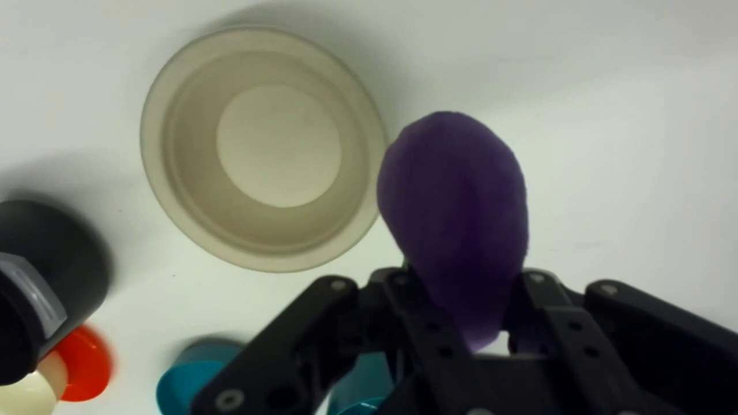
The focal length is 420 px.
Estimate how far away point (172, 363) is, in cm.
37.0
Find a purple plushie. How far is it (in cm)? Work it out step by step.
Position in the image: (452, 183)
Opposite edges: (408, 126), (511, 284)
Span in pixels = sqrt((511 - 408)^2 + (284 - 126)^2) = 189 px
True span: about 6.0 cm
Depth = focal length * true span / span in pixels = 420 * 6.0 / 189 = 13.3 cm
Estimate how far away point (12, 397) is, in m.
0.367
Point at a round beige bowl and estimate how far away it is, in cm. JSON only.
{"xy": [265, 136], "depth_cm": 29.3}
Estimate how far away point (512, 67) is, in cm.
26.5
